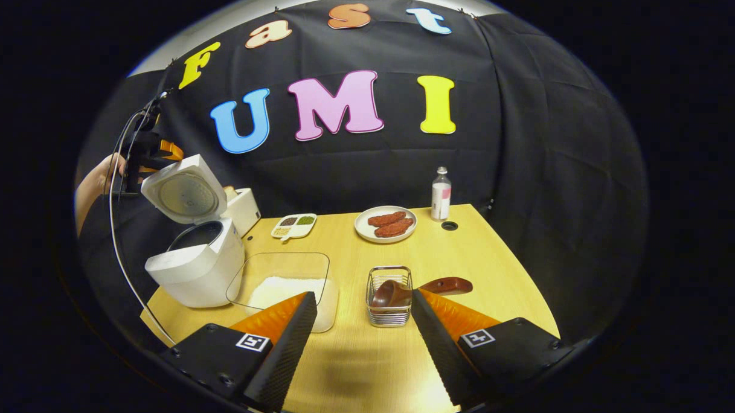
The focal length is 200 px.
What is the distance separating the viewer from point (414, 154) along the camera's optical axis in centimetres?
75.0

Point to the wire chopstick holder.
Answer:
[389, 296]

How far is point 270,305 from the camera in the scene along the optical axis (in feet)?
1.058

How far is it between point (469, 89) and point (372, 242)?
2.722ft

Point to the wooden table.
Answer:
(361,374)

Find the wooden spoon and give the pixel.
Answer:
(447, 285)

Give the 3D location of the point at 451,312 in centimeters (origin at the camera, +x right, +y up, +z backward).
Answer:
(5.3, -7.4, -9.5)

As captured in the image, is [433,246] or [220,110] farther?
[220,110]

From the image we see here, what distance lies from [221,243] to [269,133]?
554mm

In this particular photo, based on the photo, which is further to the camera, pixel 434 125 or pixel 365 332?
pixel 434 125

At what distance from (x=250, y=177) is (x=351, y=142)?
0.484 m

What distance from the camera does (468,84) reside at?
60.2 cm

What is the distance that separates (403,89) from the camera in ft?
2.051

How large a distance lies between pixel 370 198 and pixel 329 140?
326mm

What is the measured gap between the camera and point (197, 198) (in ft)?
1.359

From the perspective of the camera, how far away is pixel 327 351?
0.239m

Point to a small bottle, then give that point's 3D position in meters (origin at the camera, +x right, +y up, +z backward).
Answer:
(439, 194), at (0.220, 0.043, -0.565)

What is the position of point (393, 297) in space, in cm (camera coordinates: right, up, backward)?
(4.0, -15.6, -26.1)

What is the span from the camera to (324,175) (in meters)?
0.777

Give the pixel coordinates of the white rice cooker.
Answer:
(197, 268)

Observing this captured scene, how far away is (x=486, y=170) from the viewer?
0.788m

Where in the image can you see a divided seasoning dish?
[293,225]

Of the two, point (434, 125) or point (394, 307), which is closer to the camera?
point (394, 307)
